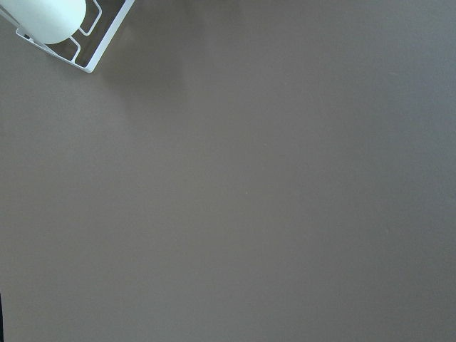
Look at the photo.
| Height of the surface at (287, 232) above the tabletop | 0.0 cm. |
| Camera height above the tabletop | 40.5 cm. |
